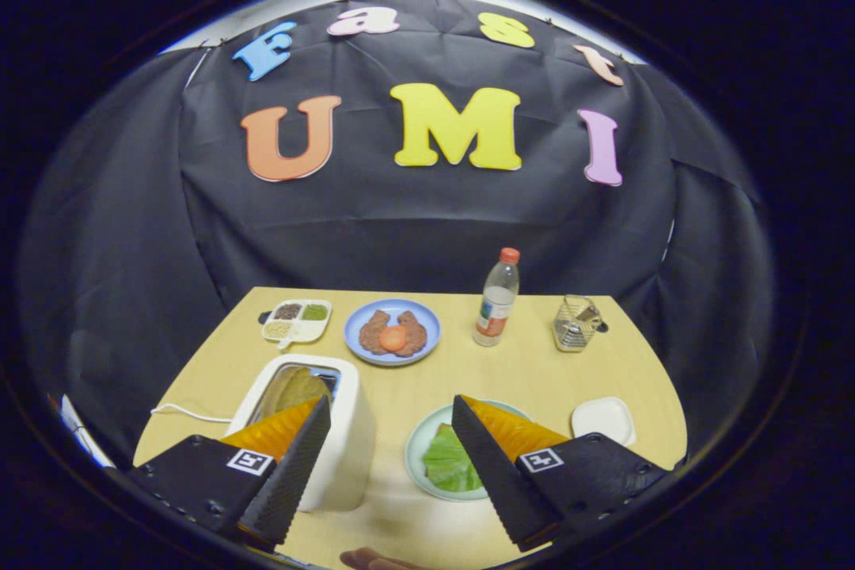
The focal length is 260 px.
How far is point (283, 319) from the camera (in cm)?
57.0
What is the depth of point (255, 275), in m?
0.80
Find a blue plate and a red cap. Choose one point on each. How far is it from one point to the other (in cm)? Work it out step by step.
Blue plate: at (392, 305), depth ≈ 62.2 cm
Red cap: at (508, 254), depth ≈ 40.0 cm
Gap in the image plane ≈ 23.0 cm
Depth gap = 62.2 − 40.0 = 22.2 cm
Straight-line distance = √(gap in the image plane² + depth gap²) = √(23.0² + 22.2²) = 32.0 cm
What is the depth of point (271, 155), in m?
0.59
